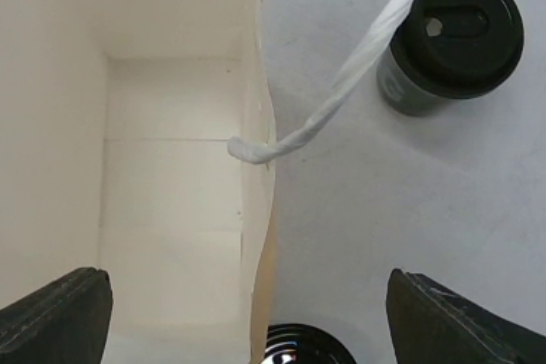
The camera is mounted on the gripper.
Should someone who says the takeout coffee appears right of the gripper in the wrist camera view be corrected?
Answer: no
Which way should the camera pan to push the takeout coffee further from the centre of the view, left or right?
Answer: left
